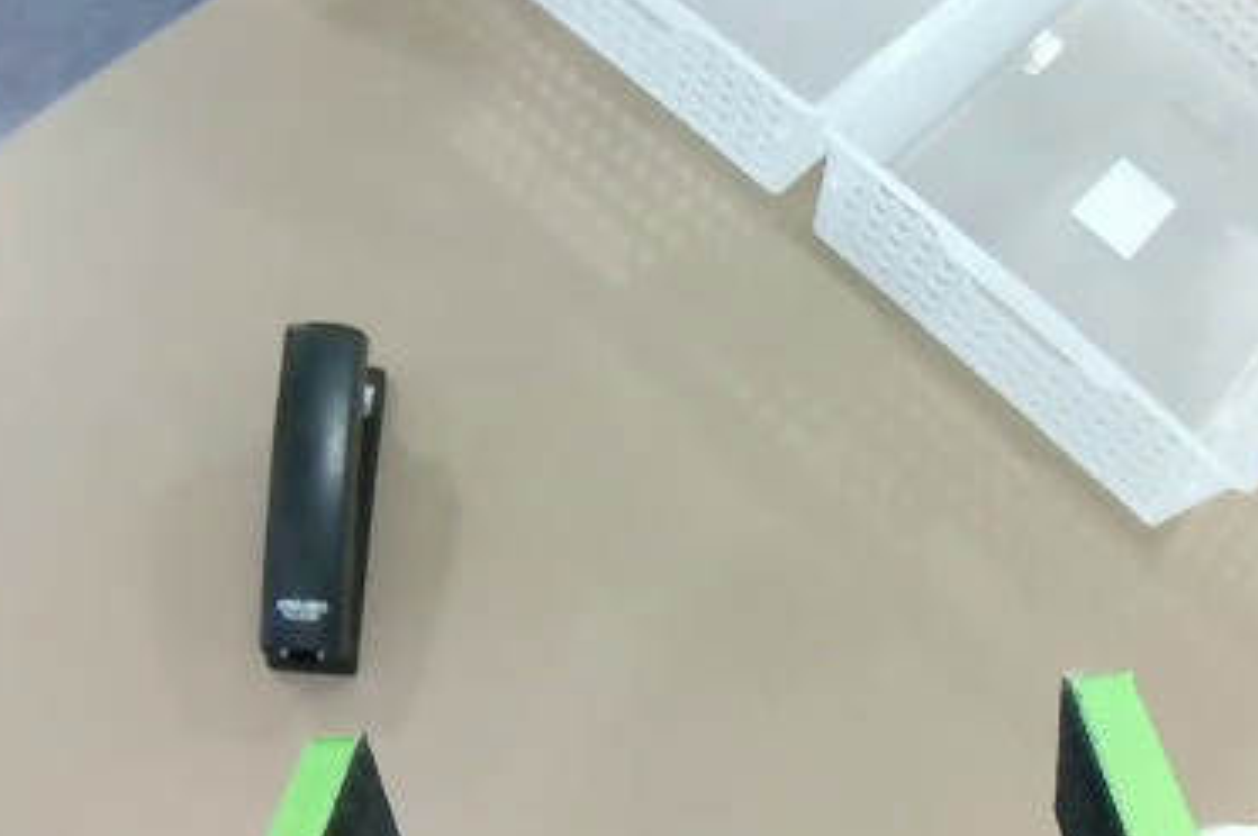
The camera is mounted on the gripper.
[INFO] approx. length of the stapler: 12 centimeters
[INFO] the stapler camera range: 40 centimeters
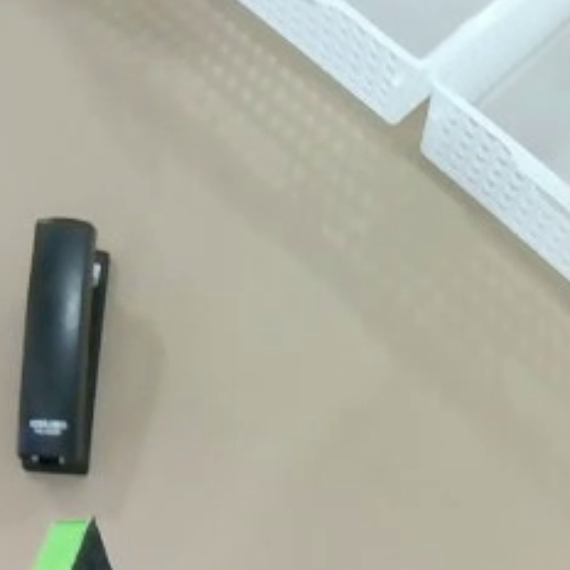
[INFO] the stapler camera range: 40 centimeters
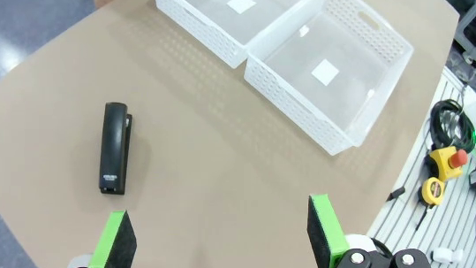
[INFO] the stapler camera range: 40 centimeters
